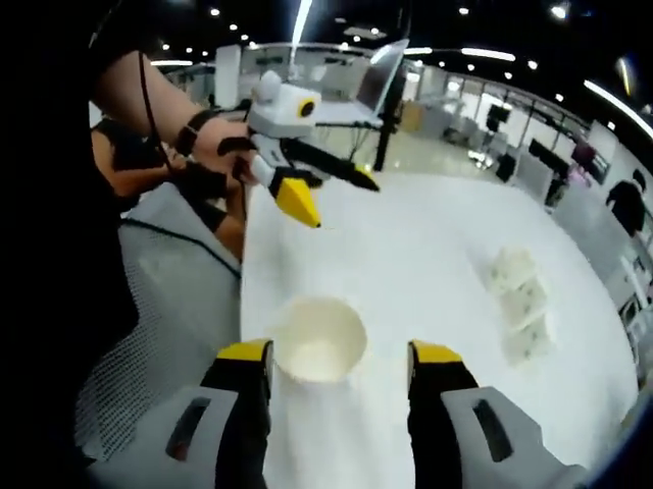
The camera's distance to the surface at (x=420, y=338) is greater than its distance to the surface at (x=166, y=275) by 7.5 cm.
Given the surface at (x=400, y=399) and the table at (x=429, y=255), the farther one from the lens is the table at (x=429, y=255).
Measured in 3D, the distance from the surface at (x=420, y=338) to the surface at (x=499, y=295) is 19.5 cm.
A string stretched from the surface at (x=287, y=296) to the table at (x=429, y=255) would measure 25.1 cm.
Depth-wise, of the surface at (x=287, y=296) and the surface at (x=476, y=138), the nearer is the surface at (x=287, y=296).
